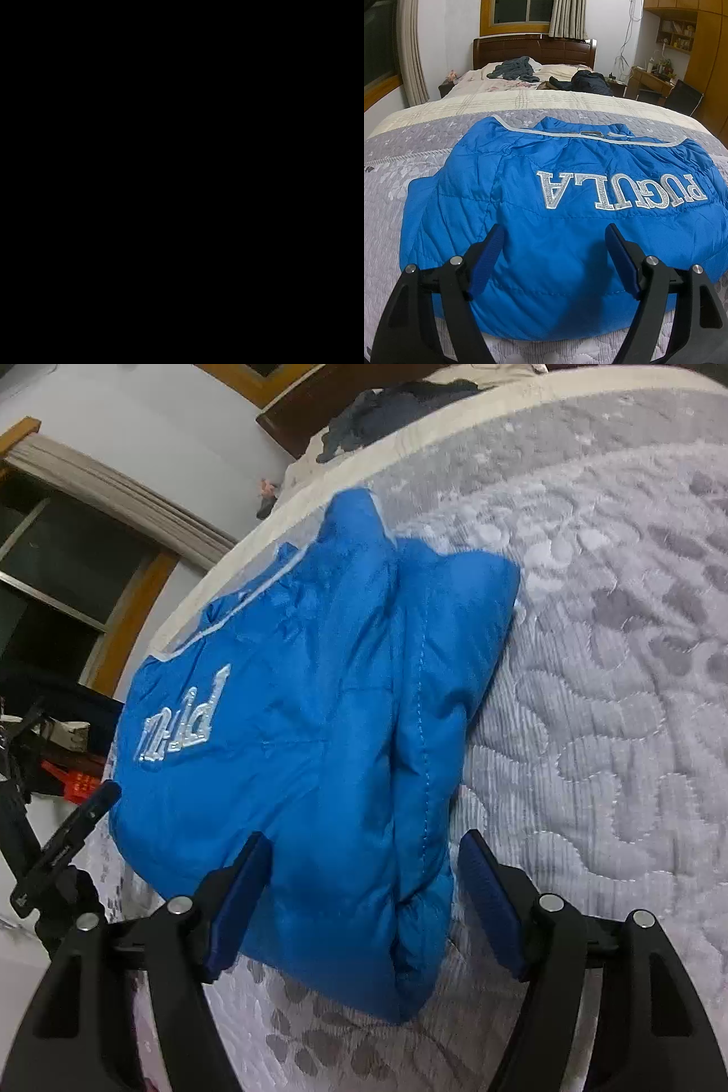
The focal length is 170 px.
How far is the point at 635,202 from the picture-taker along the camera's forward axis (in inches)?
5.98

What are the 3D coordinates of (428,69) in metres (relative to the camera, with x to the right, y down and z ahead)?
(-1.518, -1.431, 1.463)

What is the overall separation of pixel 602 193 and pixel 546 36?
8.624 ft

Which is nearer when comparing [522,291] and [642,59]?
[522,291]

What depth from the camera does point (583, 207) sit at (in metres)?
0.150

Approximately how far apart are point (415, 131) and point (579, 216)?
442 millimetres

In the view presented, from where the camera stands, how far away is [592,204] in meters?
0.152

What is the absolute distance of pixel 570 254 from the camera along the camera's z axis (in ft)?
0.393

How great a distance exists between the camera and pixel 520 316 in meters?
0.091

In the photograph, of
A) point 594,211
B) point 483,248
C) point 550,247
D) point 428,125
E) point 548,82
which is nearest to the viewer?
point 483,248

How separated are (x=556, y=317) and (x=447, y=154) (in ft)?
0.972

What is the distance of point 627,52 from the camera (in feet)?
6.452

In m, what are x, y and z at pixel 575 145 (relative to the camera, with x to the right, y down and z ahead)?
(0.040, -0.049, 0.226)

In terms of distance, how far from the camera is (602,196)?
159 mm

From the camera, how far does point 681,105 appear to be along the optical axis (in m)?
1.273

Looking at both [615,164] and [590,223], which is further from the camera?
[615,164]

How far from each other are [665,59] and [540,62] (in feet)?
6.770

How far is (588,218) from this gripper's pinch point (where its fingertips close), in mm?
33

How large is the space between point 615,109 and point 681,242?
433 mm

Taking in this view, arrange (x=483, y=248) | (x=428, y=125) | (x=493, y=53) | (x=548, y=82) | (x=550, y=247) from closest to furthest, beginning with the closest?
(x=483, y=248), (x=550, y=247), (x=428, y=125), (x=548, y=82), (x=493, y=53)

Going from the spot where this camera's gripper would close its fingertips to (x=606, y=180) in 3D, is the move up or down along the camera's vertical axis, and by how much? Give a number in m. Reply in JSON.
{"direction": "up", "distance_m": 0.038}

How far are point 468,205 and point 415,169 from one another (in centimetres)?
19.3

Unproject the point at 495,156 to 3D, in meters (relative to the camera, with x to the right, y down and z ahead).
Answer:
(-0.058, -0.030, 0.192)

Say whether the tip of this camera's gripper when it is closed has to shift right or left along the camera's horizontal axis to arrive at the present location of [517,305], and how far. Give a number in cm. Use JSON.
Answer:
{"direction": "left", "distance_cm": 2.7}

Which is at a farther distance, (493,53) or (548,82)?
(493,53)

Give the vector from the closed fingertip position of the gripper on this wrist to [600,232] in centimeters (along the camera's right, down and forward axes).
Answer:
(3.8, 0.5, 0.2)

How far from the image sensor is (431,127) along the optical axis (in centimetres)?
34.1
